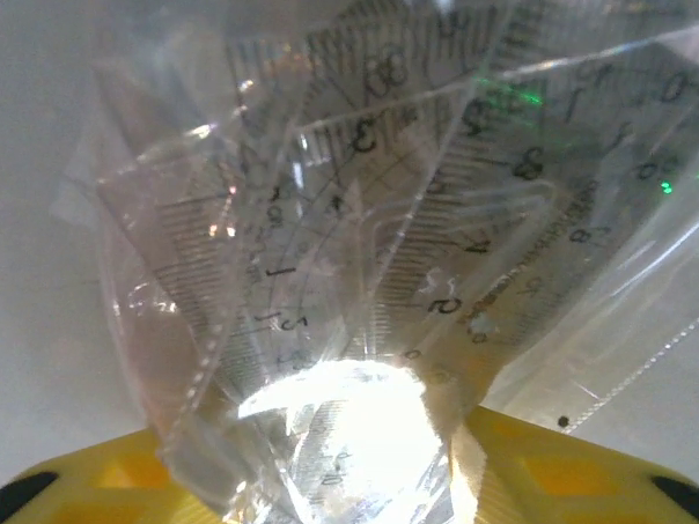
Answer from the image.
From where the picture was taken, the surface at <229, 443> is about 3.1 in away.
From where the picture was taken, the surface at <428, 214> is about 2.6 in away.
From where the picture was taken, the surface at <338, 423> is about 3.4 in away.
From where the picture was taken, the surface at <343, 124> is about 2.4 in away.
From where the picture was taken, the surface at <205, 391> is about 3.0 in away.
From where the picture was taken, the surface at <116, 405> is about 3.5 in away.
